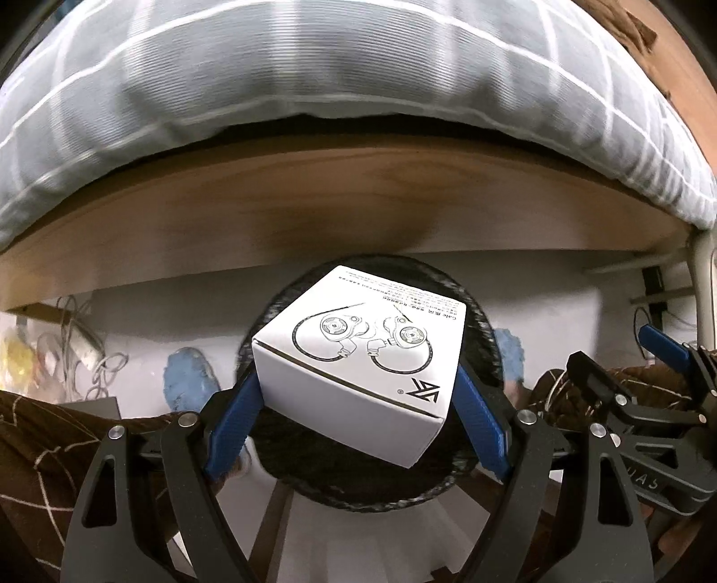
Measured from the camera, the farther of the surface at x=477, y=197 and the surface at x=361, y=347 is the surface at x=477, y=197.
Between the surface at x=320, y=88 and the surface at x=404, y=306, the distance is four inches.
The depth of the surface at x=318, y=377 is three inches.
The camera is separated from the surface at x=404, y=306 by five inches.
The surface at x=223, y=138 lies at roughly four inches from the camera.
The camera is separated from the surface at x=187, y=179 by five inches.
